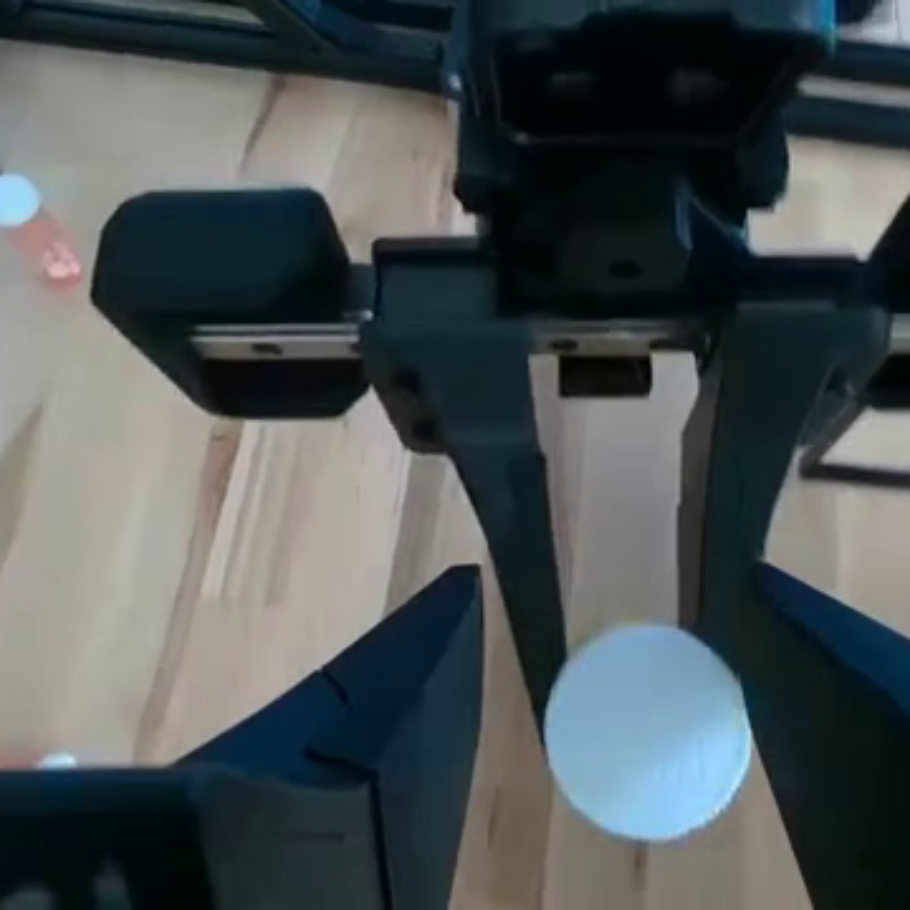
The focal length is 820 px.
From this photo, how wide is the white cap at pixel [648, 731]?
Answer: About 2.7 cm.
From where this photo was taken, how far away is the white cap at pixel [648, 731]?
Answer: About 10.1 cm.
